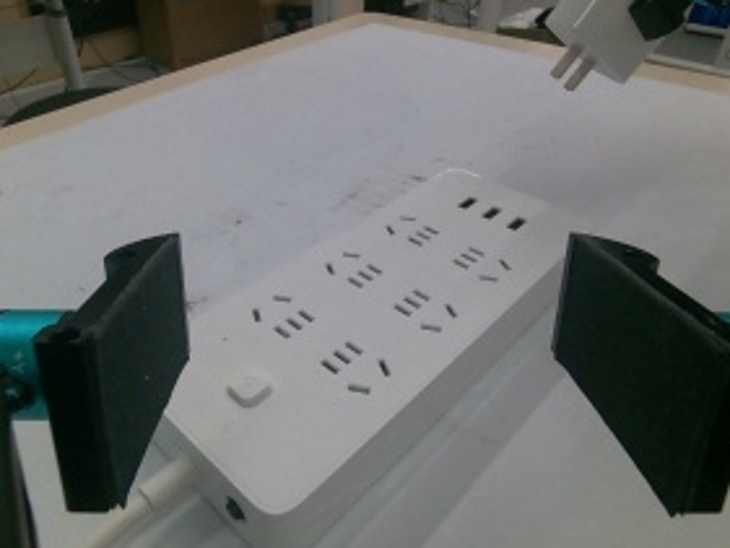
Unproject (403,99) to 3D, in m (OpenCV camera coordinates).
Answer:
(0.033, -0.152, 0.494)

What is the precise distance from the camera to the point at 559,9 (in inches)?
10.20

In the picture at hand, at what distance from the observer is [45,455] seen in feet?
0.66

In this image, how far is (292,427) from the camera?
18.2 centimetres

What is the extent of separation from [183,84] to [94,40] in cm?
239.4

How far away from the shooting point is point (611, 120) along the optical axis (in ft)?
1.55

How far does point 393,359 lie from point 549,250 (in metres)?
0.10

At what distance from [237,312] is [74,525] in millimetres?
93

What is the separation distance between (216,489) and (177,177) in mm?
250

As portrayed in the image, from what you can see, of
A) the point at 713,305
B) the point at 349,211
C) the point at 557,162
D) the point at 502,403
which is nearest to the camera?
the point at 502,403

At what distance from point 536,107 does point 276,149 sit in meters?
0.23

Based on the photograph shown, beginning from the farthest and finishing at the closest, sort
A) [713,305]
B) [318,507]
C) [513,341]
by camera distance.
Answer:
[713,305], [513,341], [318,507]

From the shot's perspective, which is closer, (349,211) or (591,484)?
(591,484)

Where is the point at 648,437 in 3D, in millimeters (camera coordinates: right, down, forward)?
(41, 24, 86)

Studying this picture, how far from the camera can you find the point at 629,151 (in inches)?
16.77

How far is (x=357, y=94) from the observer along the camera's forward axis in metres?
0.50

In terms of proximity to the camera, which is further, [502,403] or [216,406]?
[502,403]

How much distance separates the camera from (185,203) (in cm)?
34.5

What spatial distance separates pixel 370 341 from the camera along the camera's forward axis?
215 millimetres

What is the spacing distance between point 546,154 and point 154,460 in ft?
1.10

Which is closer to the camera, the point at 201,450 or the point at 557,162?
the point at 201,450

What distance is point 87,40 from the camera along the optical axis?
8.126 feet

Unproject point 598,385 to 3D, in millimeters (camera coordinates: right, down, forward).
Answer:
(39, 19, 98)
